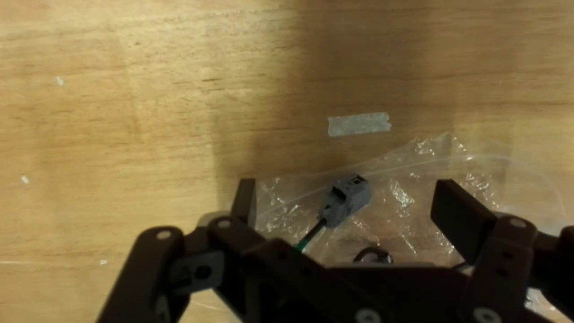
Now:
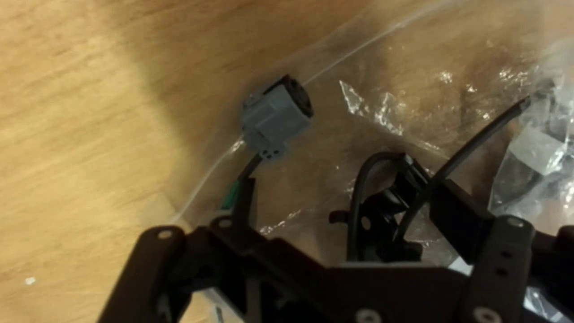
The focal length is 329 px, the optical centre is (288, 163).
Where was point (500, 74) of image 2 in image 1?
hidden
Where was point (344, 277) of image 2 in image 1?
on the gripper
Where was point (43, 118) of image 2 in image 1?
[166, 166]
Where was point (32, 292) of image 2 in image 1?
[99, 270]
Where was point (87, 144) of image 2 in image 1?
[183, 188]
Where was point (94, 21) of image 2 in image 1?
[220, 125]
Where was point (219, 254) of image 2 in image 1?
on the gripper
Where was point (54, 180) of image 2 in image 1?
[153, 203]
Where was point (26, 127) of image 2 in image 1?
[153, 168]
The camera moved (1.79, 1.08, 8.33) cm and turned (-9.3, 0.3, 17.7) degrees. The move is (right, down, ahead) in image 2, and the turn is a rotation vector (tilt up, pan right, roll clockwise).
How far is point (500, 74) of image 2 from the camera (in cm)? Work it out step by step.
In image 1: hidden, so can't triangulate
Depth by eye: about 15.9 cm
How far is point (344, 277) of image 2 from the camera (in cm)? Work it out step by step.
In image 1: it moves with the camera, so can't triangulate
Depth by eye: about 8.2 cm
